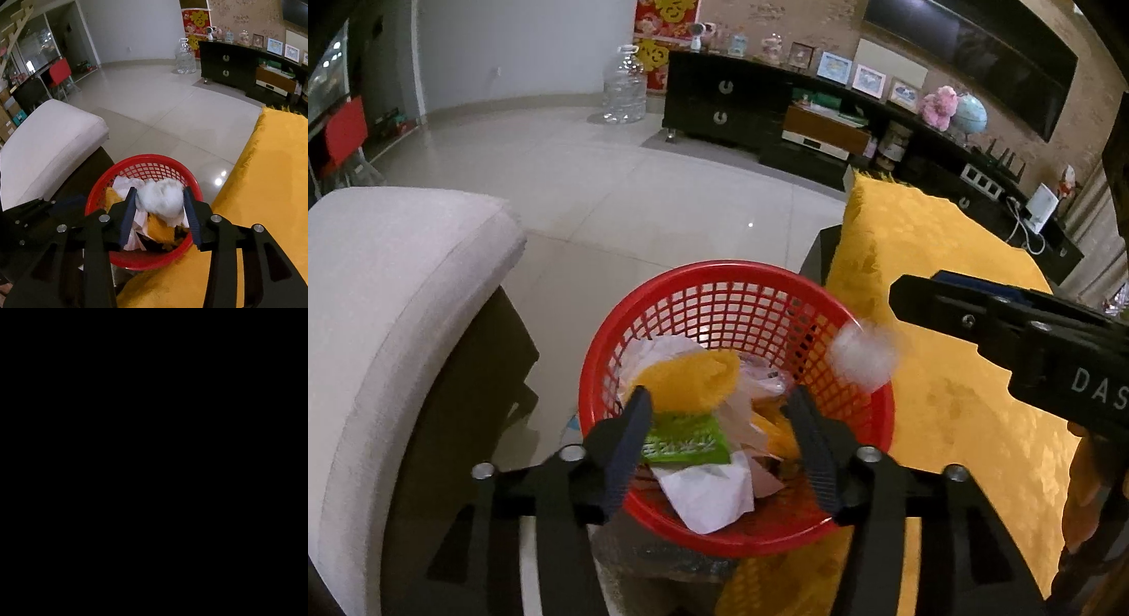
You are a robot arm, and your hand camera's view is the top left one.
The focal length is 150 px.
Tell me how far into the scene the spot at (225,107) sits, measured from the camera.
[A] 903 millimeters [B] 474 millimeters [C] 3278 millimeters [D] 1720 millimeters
[A]
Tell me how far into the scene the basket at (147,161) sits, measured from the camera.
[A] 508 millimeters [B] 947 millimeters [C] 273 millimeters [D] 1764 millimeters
[C]
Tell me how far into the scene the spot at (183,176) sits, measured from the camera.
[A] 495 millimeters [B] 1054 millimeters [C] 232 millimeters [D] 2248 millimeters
[C]
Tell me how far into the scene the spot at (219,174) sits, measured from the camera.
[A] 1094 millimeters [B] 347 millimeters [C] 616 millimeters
[C]
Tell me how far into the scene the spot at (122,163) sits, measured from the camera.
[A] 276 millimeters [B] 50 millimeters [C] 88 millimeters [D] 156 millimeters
[A]
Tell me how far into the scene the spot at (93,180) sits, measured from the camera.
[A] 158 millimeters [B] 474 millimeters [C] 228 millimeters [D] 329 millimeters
[B]
